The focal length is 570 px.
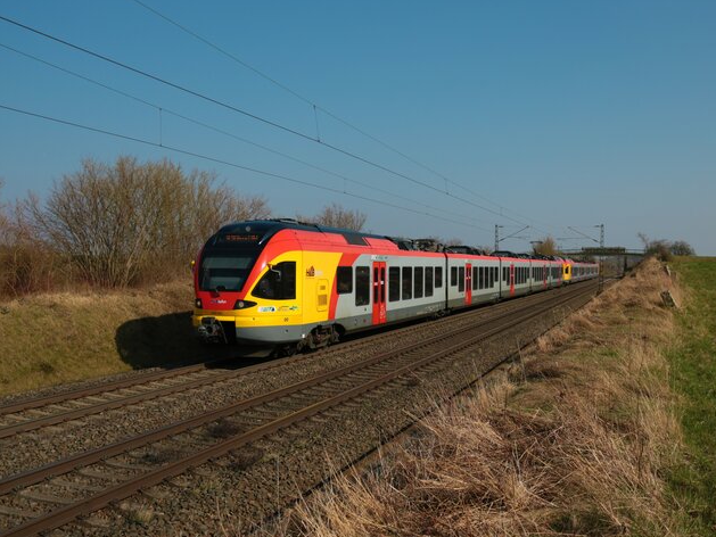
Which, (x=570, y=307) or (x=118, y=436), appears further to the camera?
(x=570, y=307)

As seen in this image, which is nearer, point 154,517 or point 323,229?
point 154,517

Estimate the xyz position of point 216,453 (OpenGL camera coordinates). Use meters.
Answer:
(-1.71, -2.25, -7.10)

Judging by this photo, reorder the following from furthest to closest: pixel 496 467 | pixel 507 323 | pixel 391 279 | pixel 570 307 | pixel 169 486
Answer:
pixel 570 307
pixel 507 323
pixel 391 279
pixel 169 486
pixel 496 467

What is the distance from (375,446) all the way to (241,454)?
169cm

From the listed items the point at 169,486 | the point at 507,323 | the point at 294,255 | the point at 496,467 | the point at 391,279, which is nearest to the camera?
the point at 496,467

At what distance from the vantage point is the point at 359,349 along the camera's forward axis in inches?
620

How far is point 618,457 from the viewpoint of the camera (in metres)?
4.98

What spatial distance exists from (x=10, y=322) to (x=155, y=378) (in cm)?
556

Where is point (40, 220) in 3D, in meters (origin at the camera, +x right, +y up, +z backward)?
(-11.81, 1.81, -21.76)

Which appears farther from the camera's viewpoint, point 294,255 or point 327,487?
point 294,255

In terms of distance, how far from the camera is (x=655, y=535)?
156 inches

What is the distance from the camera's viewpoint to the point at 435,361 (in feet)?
46.1

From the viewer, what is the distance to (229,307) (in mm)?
12856

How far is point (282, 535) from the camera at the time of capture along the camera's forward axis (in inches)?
163

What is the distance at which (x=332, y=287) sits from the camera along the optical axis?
49.6 feet

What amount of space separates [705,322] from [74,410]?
18200 millimetres

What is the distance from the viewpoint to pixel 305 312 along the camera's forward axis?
13908mm

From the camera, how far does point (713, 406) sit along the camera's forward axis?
7.85m

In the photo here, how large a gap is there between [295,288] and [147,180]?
580 inches

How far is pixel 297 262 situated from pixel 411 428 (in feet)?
20.5

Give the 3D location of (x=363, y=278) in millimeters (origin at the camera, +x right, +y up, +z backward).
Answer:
(176, -281, -16689)

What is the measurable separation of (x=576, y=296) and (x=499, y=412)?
115 feet
